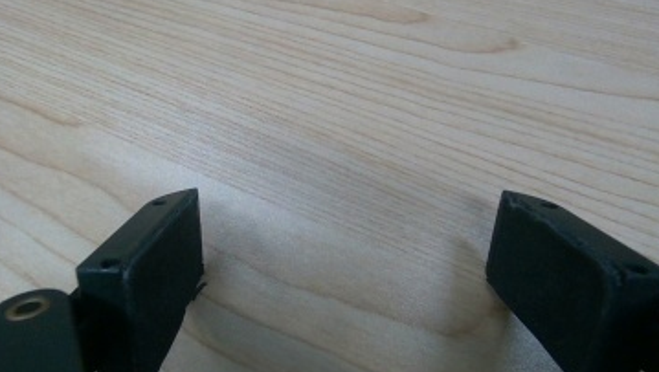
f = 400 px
- I want the one farther from the camera, pixel (652,131) or pixel (278,257). Tell me briefly.
- Depth comparison of pixel (652,131) and pixel (278,257): the farther is pixel (652,131).
- Which has the lower depth value, pixel (144,233) or pixel (437,134)? Tell me briefly.
- Comparing pixel (144,233) with pixel (437,134), the nearer to the camera is pixel (144,233).
- Pixel (178,288) — depth? Tell me briefly.
- Pixel (178,288) has a depth from the camera of 7.9 cm.
- What's nearer the camera in this picture, pixel (83,306) or pixel (33,196)? Tell me briefly.
- Looking at pixel (83,306) and pixel (33,196), the camera sits closer to pixel (83,306).
